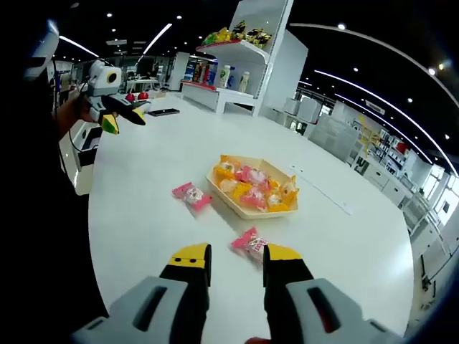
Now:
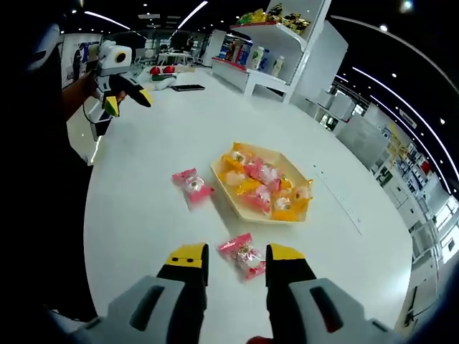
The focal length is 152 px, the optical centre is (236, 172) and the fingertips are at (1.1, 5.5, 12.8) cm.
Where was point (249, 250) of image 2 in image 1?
[258, 241]
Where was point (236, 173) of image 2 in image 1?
[229, 181]
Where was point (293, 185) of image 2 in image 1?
[279, 183]
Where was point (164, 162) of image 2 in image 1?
[159, 180]
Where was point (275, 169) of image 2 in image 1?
[261, 172]
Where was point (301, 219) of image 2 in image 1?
[294, 208]
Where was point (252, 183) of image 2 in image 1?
[245, 186]
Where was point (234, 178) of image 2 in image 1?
[228, 184]
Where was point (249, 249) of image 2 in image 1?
[258, 241]
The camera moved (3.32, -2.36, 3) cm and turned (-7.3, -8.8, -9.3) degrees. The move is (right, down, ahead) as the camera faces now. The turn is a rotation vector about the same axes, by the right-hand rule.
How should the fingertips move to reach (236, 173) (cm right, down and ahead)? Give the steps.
Same point in image 1: (229, 181)
Lens distortion: small
With the camera's turn undone = (229, 181) rotated by (7.3, 8.8, 9.3) degrees = (253, 162)
Disparity in x = 253 − 236 = 17 px
Pixels from centre = 253 − 236 = 17 px
Depth = (focal length × move right − pixels from centre × move ahead) ÷ disparity = (152 × 3.32 − 17 × 3) ÷ 17 = (504.64 − 51) ÷ 17 = 453.64 ÷ 17 = 26.7 cm
Right of the camera = (x − centre x) × depth ÷ focal length = (236 − 236) × 26.7 ÷ 152 = 0.0 cm
Down from the camera = (y − centre y) × depth ÷ focal length = (173 − 172) × 26.7 ÷ 152 = 0.2 cm
From the fingertips = (right, down, depth) − fingertips = (0.0, 0.2, 26.7) − (1.1, 5.5, 12.8) = (-1.1, -5.3, 13.9) cm
Between the fingers? no
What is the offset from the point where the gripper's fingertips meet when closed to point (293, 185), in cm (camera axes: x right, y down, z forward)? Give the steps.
Same point in image 1: (279, 183)
Lens distortion: too large to triangulate
Estimated depth ≈ 32.9 cm
Right of the camera ≈ 13.1 cm
Down from the camera ≈ 2.9 cm
From the fingertips = (right, down, depth) − fingertips = (13.1, 2.9, 32.9) − (1.1, 5.5, 12.8) = (12.0, -2.6, 20.1) cm
Between the fingers? no
